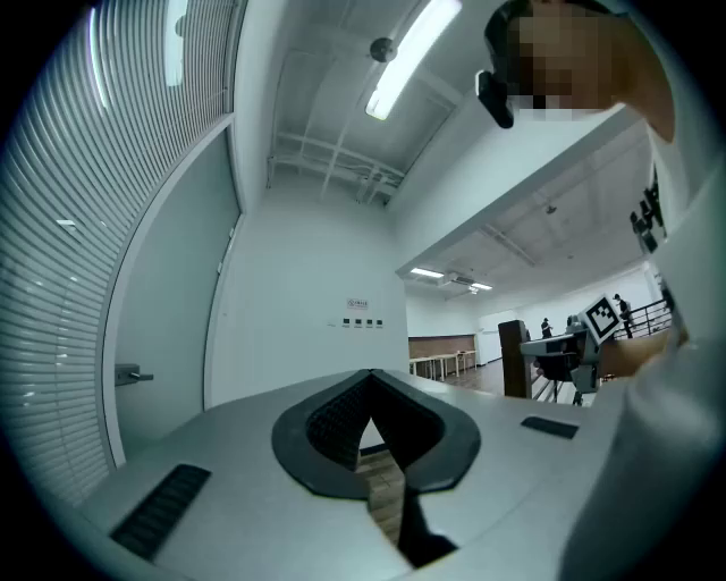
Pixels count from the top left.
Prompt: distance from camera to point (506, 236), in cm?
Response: The distance from the camera to point (506, 236) is 303.0 cm.

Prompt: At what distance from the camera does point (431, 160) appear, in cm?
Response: The distance from the camera to point (431, 160) is 172.8 cm.

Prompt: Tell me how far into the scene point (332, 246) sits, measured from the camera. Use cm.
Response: Looking through the camera, point (332, 246) is about 194.6 cm away.

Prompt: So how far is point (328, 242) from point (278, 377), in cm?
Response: The distance of point (328, 242) from point (278, 377) is about 150.6 cm.

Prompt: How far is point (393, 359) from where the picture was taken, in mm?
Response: The camera is separated from point (393, 359) by 1815 mm.

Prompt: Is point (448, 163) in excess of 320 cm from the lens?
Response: No.

